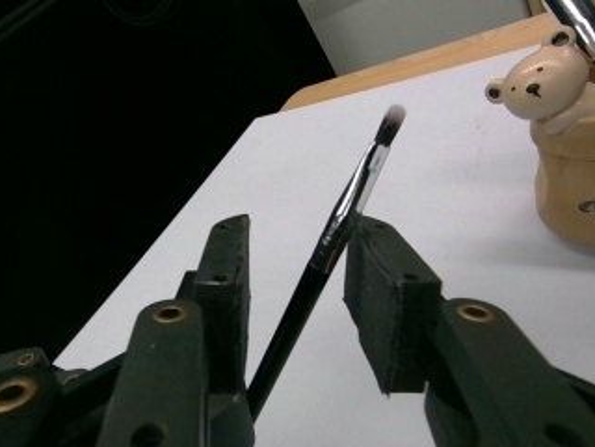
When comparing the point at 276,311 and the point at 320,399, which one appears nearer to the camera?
the point at 320,399

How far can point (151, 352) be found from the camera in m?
0.06

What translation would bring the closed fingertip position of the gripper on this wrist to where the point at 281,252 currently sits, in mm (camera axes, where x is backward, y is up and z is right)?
(-231, -18, -14)

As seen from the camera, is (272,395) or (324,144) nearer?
(272,395)

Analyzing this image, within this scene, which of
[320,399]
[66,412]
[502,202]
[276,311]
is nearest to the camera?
[66,412]

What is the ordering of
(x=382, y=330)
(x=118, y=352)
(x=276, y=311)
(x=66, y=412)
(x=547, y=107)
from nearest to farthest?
(x=66, y=412) → (x=382, y=330) → (x=547, y=107) → (x=276, y=311) → (x=118, y=352)

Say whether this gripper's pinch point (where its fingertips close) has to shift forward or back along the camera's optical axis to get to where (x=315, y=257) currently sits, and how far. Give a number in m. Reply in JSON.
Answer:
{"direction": "back", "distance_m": 0.021}

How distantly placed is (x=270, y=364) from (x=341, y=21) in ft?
5.37

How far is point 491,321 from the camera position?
70 millimetres

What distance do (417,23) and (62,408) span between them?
62.72 inches

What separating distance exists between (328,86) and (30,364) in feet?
1.86

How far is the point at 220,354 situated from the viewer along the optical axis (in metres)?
0.08

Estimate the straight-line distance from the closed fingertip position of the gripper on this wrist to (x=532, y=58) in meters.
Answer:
0.12

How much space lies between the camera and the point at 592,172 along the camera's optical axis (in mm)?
171

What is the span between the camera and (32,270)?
1054 millimetres

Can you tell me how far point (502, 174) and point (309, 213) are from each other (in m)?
0.15

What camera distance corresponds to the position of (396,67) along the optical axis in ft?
1.69

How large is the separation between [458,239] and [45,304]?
1178 mm

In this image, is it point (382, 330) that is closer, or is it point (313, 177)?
point (382, 330)

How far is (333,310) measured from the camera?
268 millimetres

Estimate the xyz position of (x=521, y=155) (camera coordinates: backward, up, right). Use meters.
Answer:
(-0.273, 0.044, 0.144)

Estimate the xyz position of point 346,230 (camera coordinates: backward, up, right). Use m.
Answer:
(-0.079, -0.001, 0.009)

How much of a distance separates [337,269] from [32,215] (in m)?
1.07

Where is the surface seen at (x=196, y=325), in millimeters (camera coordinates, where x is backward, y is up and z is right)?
(-68, -17, -17)

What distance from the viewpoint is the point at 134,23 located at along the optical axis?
1.23 metres

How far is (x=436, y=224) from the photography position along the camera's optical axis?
0.892ft

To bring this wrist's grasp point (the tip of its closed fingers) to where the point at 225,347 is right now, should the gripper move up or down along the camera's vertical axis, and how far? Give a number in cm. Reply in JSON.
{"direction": "down", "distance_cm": 1.7}
